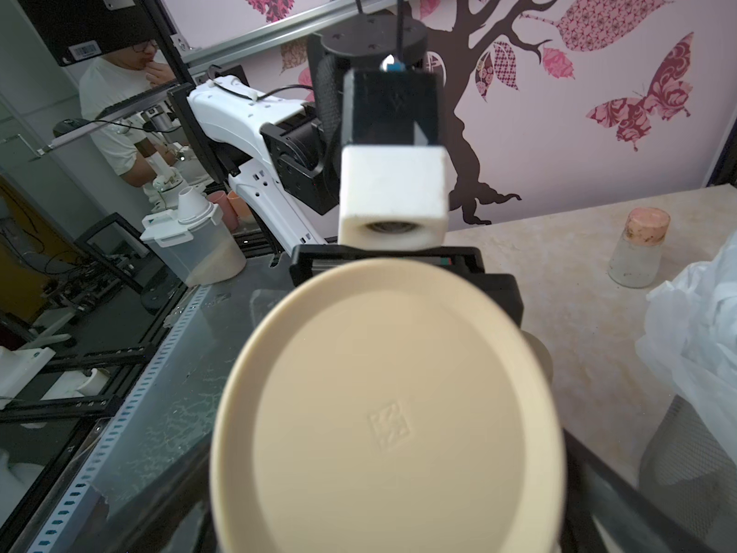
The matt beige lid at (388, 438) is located 3.0 centimetres from the end effector's fingertips.
